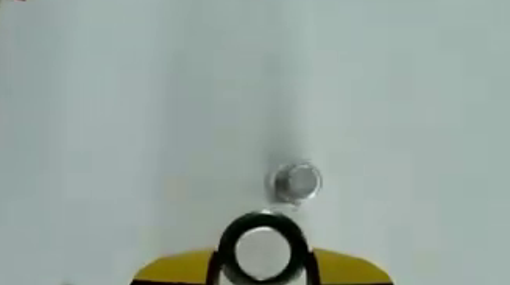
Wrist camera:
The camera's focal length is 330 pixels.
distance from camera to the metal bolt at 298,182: 15.3 cm.
